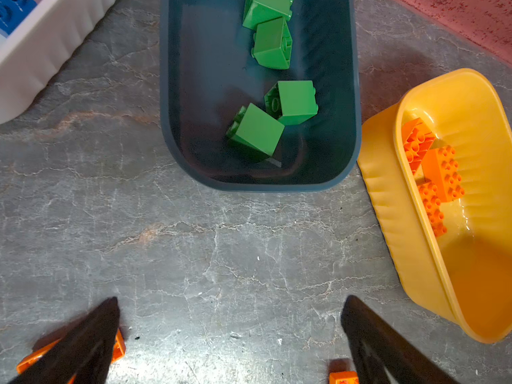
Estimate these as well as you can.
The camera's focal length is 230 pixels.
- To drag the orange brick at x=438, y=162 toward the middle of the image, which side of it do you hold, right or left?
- left
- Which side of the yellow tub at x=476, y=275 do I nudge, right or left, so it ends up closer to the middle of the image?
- right
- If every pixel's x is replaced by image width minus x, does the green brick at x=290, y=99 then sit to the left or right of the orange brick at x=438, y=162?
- right
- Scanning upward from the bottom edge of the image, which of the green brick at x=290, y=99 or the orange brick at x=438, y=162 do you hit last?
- the green brick
